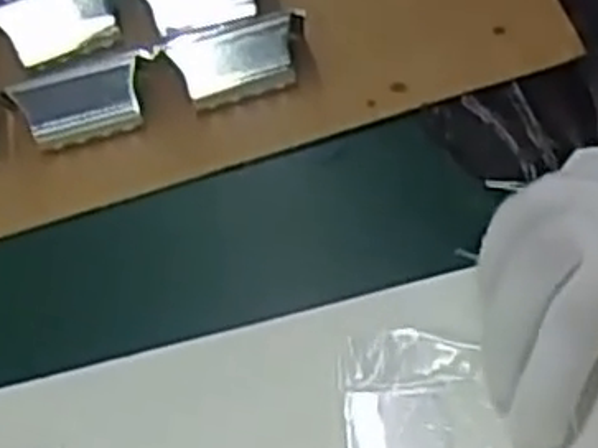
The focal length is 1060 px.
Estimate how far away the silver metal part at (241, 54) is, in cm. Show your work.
Endpoints: (163, 52), (303, 19)
Physical size ≈ 6.2 cm
Size in pixels = √((303 - 163)² + (52 - 19)²) = 144 px
Depth = focal length · physical size / size in pixels = 1060 · 6.2 / 144 = 45.6 cm
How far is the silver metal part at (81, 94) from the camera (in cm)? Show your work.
Endpoints: (5, 96), (138, 54)
Physical size ≈ 5.9 cm
Size in pixels = √((138 - 5)² + (96 - 54)²) = 139 px
Depth = focal length · physical size / size in pixels = 1060 · 5.9 / 139 = 45.0 cm
